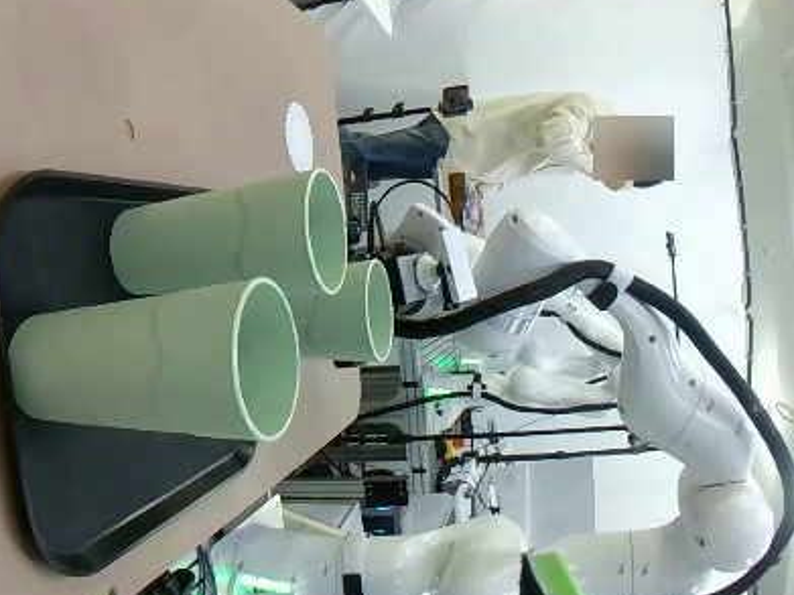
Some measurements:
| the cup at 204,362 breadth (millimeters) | 71 |
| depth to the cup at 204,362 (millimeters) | 352 |
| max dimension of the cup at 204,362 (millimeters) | 169 |
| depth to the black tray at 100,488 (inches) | 20 |
